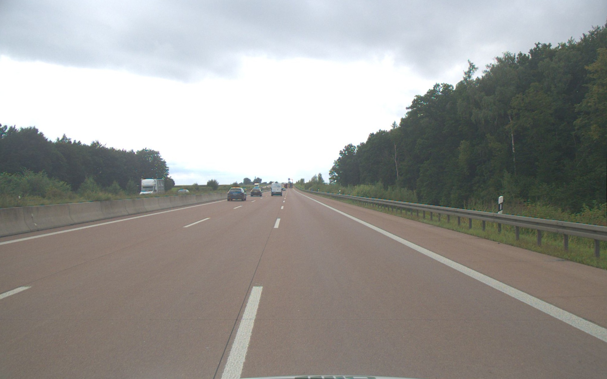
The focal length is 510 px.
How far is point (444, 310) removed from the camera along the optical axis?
21.3 ft

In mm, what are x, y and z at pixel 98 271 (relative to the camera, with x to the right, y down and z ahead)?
(-3799, 1472, 9242)

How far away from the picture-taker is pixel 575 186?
66154 mm

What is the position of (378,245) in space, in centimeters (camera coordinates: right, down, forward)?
(190, 153, 1390)

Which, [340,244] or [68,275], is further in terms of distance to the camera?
[340,244]

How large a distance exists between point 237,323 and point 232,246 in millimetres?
7605

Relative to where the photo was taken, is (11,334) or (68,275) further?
(68,275)

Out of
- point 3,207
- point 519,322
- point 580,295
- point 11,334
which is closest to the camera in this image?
point 11,334

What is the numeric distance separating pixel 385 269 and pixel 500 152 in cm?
7605

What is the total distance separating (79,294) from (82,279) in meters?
1.29

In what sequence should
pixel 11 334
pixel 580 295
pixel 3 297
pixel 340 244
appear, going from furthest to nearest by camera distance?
pixel 340 244, pixel 580 295, pixel 3 297, pixel 11 334

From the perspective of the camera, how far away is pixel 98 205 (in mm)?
23598

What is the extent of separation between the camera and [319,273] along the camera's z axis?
9.29m

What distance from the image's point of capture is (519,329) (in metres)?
5.54

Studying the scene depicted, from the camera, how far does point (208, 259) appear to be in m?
10.9

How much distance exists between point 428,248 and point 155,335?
9181 millimetres

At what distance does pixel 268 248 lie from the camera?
512 inches

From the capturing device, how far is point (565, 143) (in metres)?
76.2

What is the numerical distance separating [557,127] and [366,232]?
69.0 meters

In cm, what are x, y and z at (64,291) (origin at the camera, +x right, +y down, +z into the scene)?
(-356, 147, 747)

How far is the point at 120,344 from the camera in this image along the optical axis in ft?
16.4

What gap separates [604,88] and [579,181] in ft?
55.4

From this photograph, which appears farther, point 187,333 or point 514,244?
point 514,244
